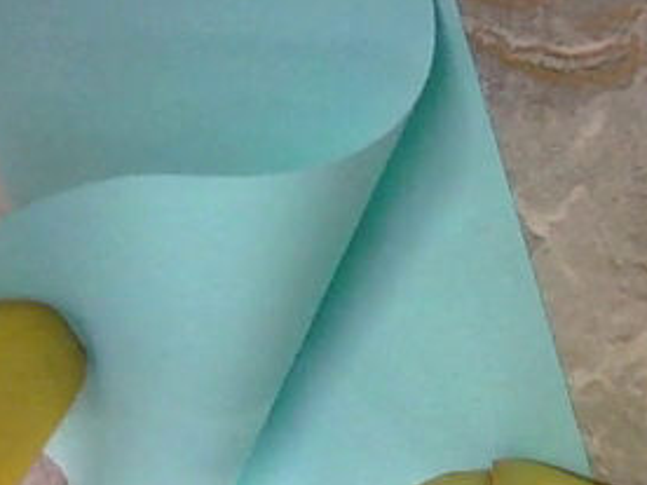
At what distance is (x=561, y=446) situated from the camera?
0.086 metres

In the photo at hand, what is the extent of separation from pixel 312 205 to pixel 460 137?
0.053 feet

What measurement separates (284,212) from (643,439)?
0.039 meters

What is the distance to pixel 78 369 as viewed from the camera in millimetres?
112

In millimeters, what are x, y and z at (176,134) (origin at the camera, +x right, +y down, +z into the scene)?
(-17, -13, 114)

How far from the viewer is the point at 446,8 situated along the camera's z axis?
7.7cm

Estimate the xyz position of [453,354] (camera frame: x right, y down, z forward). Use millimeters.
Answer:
(13, 11, 92)

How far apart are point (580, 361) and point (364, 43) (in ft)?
0.116

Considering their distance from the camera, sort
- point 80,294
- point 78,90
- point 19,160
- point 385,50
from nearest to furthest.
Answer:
1. point 385,50
2. point 80,294
3. point 78,90
4. point 19,160

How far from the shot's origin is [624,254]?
73mm

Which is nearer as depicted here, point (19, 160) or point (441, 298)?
point (441, 298)

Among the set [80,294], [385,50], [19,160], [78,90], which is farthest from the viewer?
[19,160]

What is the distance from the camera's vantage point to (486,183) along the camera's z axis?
3.20 inches

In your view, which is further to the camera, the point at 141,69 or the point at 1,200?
the point at 1,200

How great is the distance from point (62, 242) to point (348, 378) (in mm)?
34

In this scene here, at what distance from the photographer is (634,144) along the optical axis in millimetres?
68

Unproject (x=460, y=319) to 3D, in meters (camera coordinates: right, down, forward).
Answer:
(0.013, 0.008, 0.090)

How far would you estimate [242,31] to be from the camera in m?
0.098

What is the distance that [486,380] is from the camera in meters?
0.090

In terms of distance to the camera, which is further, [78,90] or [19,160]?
[19,160]

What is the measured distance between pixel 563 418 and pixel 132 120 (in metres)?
0.067

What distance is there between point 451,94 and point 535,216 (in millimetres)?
13

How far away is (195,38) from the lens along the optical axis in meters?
0.105
